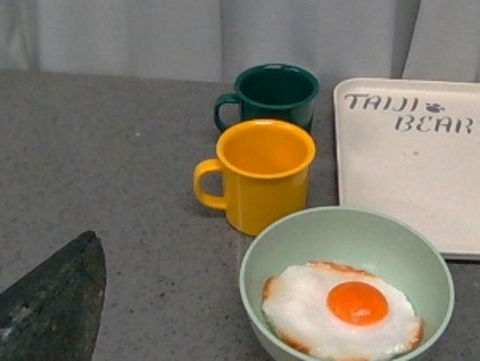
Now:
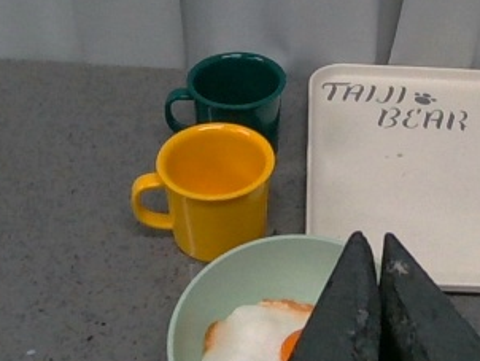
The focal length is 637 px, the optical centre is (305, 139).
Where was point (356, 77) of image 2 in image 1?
[374, 89]
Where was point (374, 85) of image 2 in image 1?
[390, 96]
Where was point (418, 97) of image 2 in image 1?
[429, 107]
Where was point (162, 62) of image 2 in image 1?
[202, 76]
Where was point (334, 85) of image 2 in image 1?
[355, 96]
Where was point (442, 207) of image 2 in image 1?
[454, 195]
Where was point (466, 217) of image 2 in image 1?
[474, 203]
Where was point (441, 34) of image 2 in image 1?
[448, 51]
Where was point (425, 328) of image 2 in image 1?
on the gripper
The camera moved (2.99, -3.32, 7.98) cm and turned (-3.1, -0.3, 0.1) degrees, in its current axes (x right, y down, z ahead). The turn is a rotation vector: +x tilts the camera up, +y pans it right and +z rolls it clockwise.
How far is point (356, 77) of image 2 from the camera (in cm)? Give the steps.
Same point in image 1: (374, 89)
Lens distortion: small
Without the rotation = (374, 89) rotated by (3.1, 0.3, -0.1) degrees = (378, 54)
Parallax in y = 54 - 77 = -23 px
Pixels from centre = 54 - 139 = -85 px
Depth = (focal length * move down - pixels from centre * move ahead) / parallax = (637 * (-3.32) - (-85) * 7.98) / (-23) = (-2114.84 - (-678.3)) / (-23) = -1436.54 / (-23) = 62.5 cm
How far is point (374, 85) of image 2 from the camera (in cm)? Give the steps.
Same point in image 1: (390, 96)
Lens distortion: small
Without the rotation = (390, 96) rotated by (3.1, 0.3, -0.1) degrees = (394, 61)
Parallax in y = 61 - 85 = -24 px
Pixels from centre = 61 - 139 = -78 px
Depth = (focal length * move down - pixels from centre * move ahead) / parallax = (637 * (-3.32) - (-78) * 7.98) / (-24) = (-2114.84 - (-622.44)) / (-24) = -1492.4 / (-24) = 62.2 cm
